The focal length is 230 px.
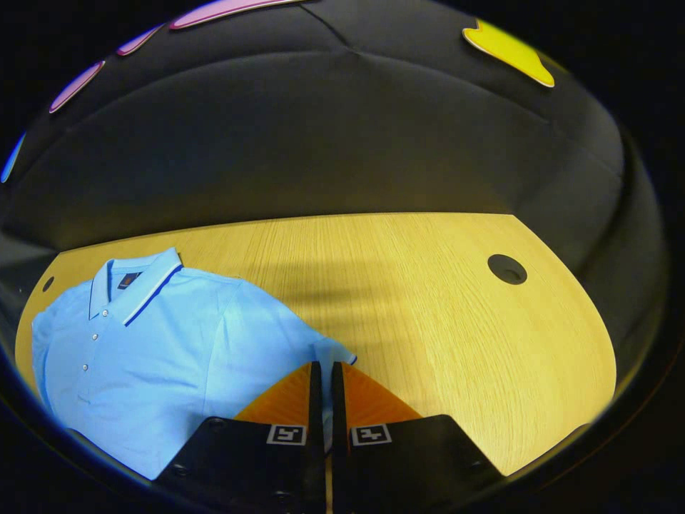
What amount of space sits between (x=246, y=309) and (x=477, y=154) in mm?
327

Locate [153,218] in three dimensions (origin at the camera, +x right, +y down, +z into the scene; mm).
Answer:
(-274, -68, 244)

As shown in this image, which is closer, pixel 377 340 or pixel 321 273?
pixel 377 340

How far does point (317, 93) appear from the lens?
156 mm

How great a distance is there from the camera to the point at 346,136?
20.2 cm

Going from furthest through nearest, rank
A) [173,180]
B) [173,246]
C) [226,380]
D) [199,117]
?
[173,246] → [173,180] → [199,117] → [226,380]

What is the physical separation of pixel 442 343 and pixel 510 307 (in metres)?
0.099

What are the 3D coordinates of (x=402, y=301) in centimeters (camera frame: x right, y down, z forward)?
(5.5, 4.5, 19.7)

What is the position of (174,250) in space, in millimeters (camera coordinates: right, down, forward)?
(-218, -11, 240)

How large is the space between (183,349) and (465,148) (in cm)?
37.7

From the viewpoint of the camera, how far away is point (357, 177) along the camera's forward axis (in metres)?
0.251

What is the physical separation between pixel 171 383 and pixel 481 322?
27.2 centimetres

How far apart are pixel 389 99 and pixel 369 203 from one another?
15.4 centimetres

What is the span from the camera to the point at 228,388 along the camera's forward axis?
0.121 meters

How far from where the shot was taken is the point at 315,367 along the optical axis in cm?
12.2

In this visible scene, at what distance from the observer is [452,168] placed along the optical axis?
24.6cm

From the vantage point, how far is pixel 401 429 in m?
0.060

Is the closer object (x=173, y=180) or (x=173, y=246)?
(x=173, y=180)

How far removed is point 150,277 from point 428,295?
1.011ft

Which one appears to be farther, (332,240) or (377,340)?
(332,240)

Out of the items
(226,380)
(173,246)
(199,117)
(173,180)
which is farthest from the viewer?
(173,246)

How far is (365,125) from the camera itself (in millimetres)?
192

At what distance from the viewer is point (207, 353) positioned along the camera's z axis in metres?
0.143
